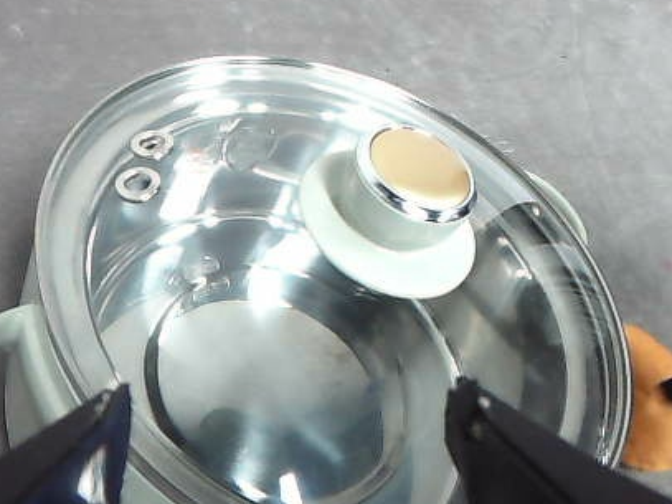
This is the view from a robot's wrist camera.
From the tips of the fingers, how far is it to the lid at pixel 291,385?
[A] 376 mm [B] 267 mm
[B] 267 mm
